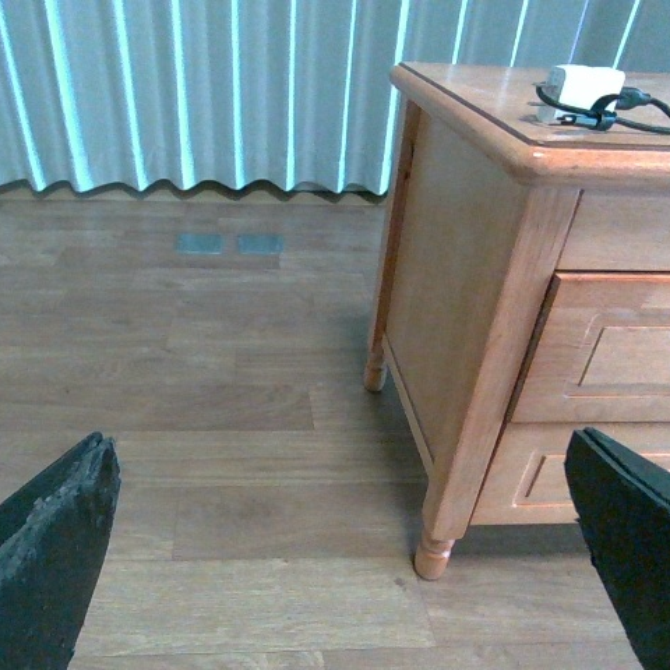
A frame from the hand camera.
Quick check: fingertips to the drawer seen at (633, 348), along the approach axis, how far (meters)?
about 0.303 meters
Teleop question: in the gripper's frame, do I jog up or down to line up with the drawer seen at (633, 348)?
down
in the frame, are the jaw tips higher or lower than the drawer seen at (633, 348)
lower
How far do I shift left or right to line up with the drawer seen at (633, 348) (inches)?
right by 10.7 inches
